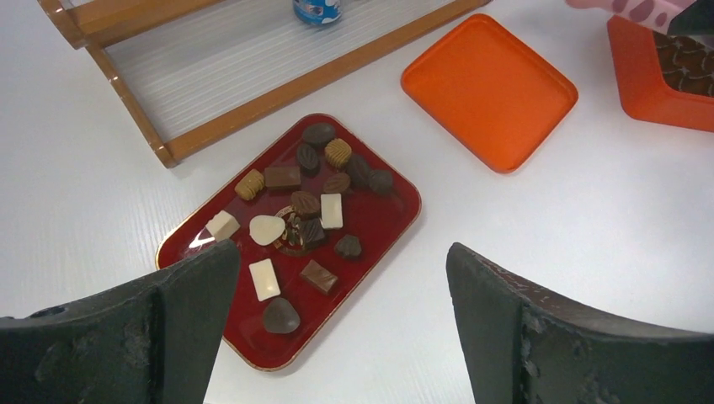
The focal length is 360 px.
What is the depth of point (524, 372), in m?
0.08
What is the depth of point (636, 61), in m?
0.48
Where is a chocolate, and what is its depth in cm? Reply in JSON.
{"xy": [318, 277], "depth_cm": 35.3}
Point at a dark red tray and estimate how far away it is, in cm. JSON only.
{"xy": [380, 216], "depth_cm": 39.5}
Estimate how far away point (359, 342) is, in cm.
35.5
